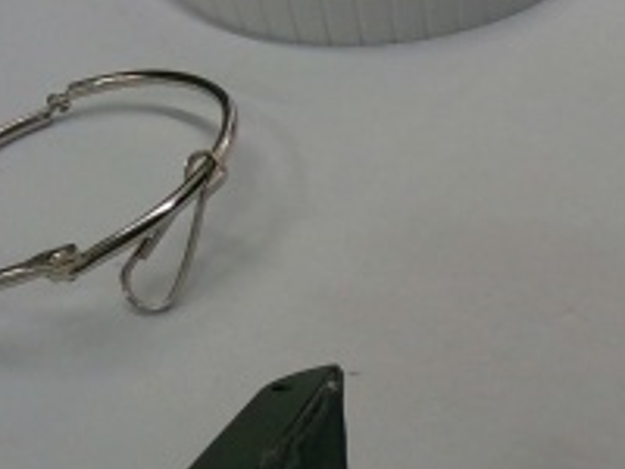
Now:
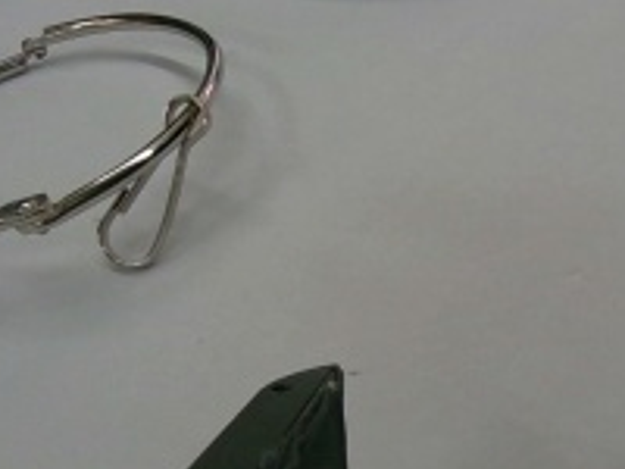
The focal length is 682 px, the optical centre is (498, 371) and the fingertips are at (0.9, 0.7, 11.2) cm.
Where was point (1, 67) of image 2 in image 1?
[28, 120]
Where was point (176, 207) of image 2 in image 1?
[194, 253]
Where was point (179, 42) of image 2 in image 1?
[196, 97]
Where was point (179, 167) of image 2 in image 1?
[197, 216]
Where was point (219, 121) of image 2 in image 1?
[233, 172]
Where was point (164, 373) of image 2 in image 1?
[182, 410]
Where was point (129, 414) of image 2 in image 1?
[150, 449]
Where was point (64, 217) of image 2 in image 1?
[91, 265]
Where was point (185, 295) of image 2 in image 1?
[203, 336]
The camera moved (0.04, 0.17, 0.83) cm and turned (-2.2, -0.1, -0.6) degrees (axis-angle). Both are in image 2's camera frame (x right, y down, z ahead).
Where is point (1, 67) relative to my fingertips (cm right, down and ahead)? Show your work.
Same point in image 1: (28, 120)
Lens distortion: small
Without the rotation = (28, 120) rotated by (2.2, 0.1, 0.6) degrees = (25, 85)
Disparity in x = 25 - 1 = 24 px
Pixels from centre = 25 - 498 = -473 px
Depth = (focal length × move right - pixels from centre × move ahead) / disparity = (682 × 0.04 - (-473) × 0.83) / 24 = (27.28 - (-392.59)) / 24 = 419.87 / 24 = 17.5 cm
Right of the camera ≈ -12.9 cm
Down from the camera ≈ -7.9 cm
From the fingertips = (right, down, depth) - fingertips = (-12.9, -7.9, 17.5) - (0.9, 0.7, 11.2) = (-13.8, -8.6, 6.3) cm
Would closing now pinch that exact spot? no
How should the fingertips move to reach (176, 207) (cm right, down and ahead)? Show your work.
Same point in image 1: (194, 253)
Lens distortion: small
Without the rotation = (194, 253) rotated by (2.2, 0.1, 0.6) degrees = (195, 223)
Disparity in x = 195 - 176 = 19 px
Pixels from centre = 195 - 498 = -303 px
Depth = (focal length × move right - pixels from centre × move ahead) / disparity = (682 × 0.04 - (-303) × 0.83) / 19 = (27.28 - (-251.49)) / 19 = 278.77 / 19 = 14.7 cm
Right of the camera = (x - centre x) × depth / focal length = (176 - 498) × 14.7 / 682 = -6.9 cm
Down from the camera = (y - centre y) × depth / focal length = (207 - 371) × 14.7 / 682 = -3.5 cm
From the fingertips = (right, down, depth) - fingertips = (-6.9, -3.5, 14.7) - (0.9, 0.7, 11.2) = (-7.8, -4.2, 3.5) cm
Would closing now pinch that exact spot? no
